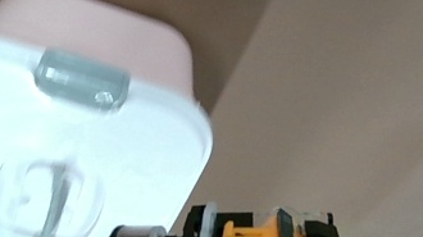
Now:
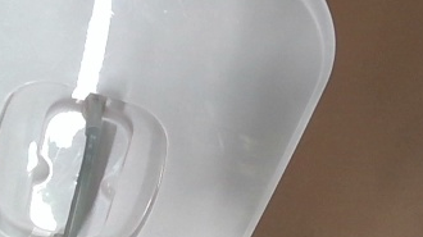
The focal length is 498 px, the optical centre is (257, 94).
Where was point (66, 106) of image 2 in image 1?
[39, 166]
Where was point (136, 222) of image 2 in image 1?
[88, 227]
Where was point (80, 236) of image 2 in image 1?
[52, 233]
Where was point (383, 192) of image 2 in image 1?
[286, 186]
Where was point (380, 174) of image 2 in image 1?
[283, 174]
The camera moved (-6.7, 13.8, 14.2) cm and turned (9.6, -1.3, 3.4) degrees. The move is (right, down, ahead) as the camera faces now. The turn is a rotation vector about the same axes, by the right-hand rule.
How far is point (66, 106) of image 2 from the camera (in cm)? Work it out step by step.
In image 1: (39, 166)
Lens distortion: small
With the camera's turn undone = (39, 166) rotated by (-9.6, 1.3, -3.4) degrees = (51, 266)
Shift in y = 266 − 106 = 160 px
Pixels from centre = 266 − 94 = 172 px
Depth = (focal length × move down − pixels from centre × move ahead) / shift = (498 × 13.8 − 172 × 14.2) / 160 = (6872.4 − 2442.4) / 160 = 4430 / 160 = 27.7 cm
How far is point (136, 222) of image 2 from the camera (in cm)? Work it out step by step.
In image 1: (88, 227)
Lens distortion: small
With the camera's turn undone = (88, 227) rotated by (-9.6, 1.3, -3.4) degrees = (101, 330)
Shift in y = 330 − 222 = 108 px
Pixels from centre = 330 − 94 = 236 px
Depth = (focal length × move down − pixels from centre × move ahead) / shift = (498 × 13.8 − 236 × 14.2) / 108 = (6872.4 − 3351.2) / 108 = 3521.2 / 108 = 32.6 cm
